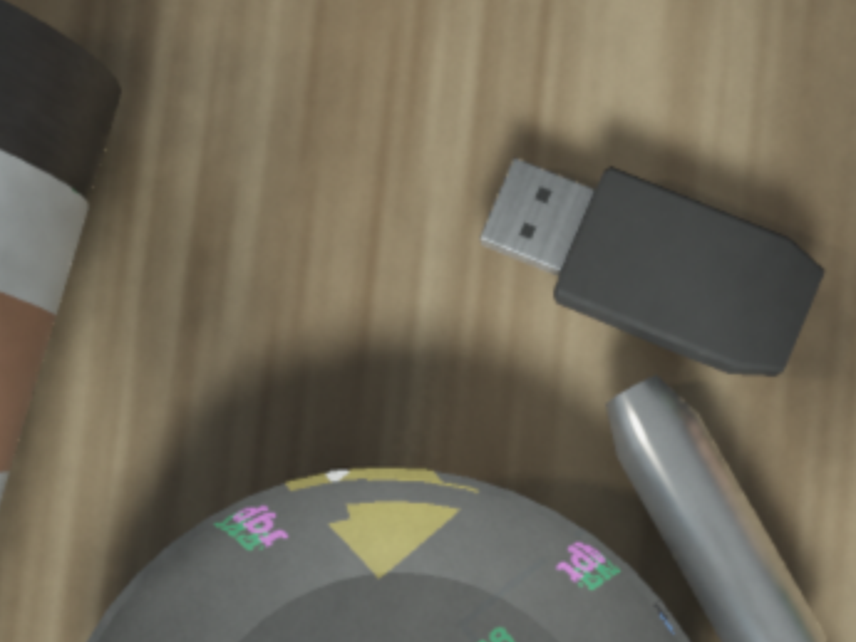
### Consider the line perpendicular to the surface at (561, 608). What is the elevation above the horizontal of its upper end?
50°

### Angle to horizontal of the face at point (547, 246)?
1°

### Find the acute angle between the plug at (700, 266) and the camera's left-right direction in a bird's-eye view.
23°

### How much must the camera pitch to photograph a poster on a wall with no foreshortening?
80°

